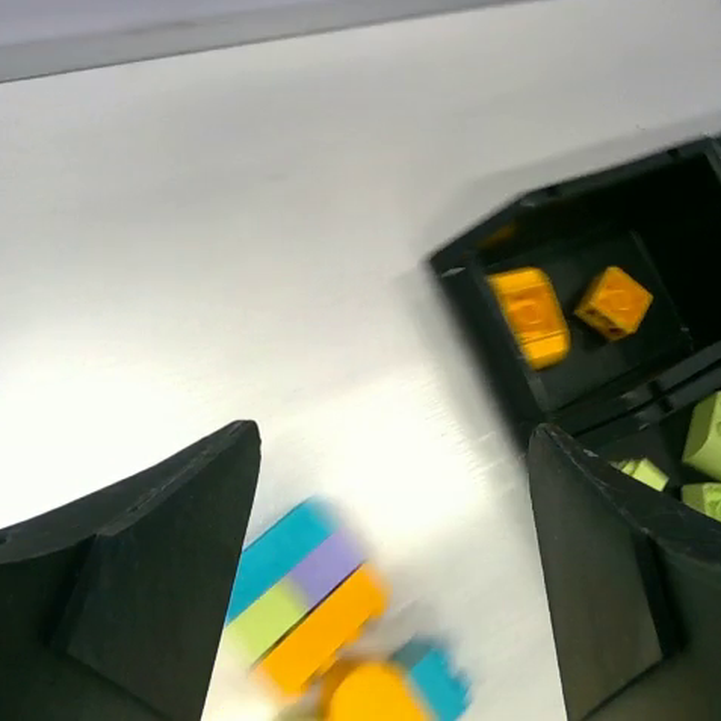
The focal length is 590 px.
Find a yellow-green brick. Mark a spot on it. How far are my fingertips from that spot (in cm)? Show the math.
Where the fingertips would meet: at (389, 434), depth ≈ 14.9 cm
Yellow-green brick: at (281, 608), depth ≈ 25.6 cm
Ahead = object depth - fingertip depth = 25.6 - 14.9 = 10.7 cm
Right of the fingertips ≈ -5.1 cm
Down from the fingertips ≈ 8.8 cm
Straight-line distance = sqrt(ahead^2 + right^2 + down^2) = sqrt(10.7^2 + (-5.1)^2 + 8.8^2) = 14.8 cm
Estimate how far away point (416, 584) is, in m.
0.306
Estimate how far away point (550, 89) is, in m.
0.419
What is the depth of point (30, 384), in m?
0.276
